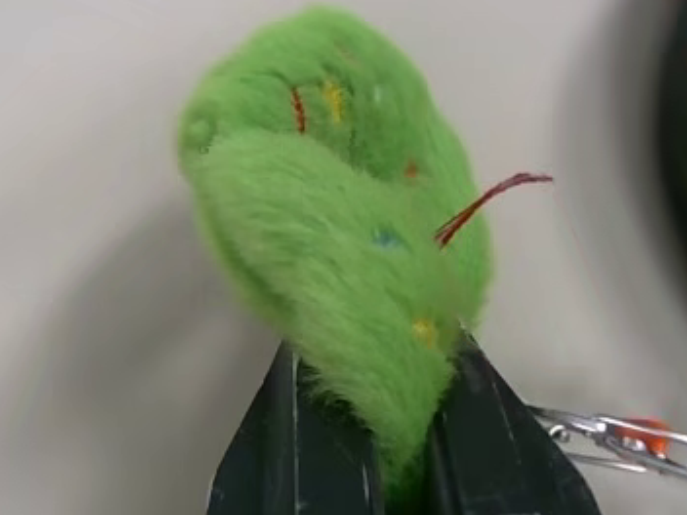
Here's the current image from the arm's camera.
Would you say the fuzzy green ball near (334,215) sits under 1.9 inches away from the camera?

No

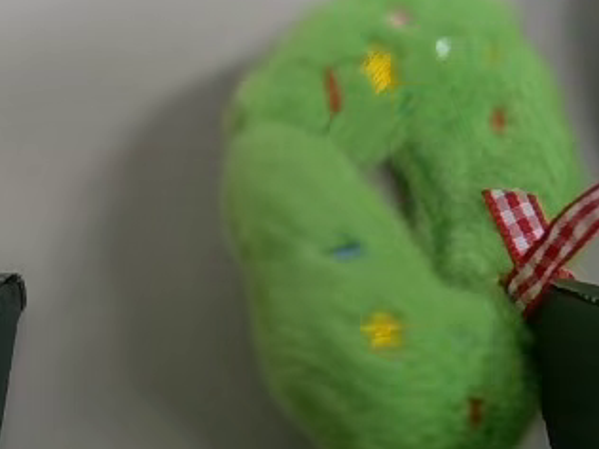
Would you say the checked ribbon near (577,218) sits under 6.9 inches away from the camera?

Yes

